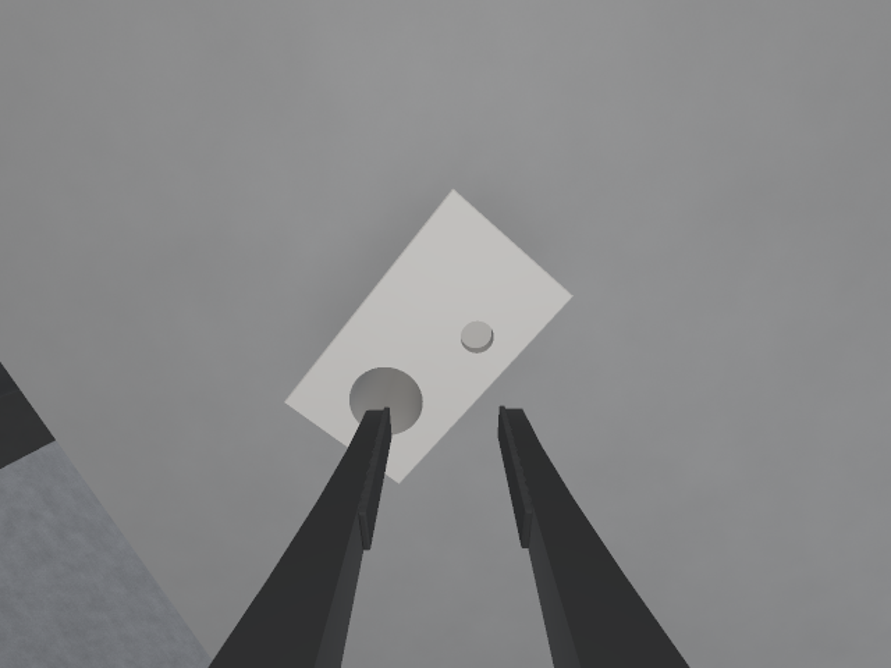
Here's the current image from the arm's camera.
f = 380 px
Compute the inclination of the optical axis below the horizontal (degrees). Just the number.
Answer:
76
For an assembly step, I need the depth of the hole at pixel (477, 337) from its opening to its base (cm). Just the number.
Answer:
0.6
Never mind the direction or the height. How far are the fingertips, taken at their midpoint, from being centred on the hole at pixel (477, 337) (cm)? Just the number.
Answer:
2.4
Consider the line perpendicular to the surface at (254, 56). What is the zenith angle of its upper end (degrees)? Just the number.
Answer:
0
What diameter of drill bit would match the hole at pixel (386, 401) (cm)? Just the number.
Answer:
2.7
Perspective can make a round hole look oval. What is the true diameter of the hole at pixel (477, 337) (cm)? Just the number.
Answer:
1.1
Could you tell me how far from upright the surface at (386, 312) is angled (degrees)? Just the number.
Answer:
90
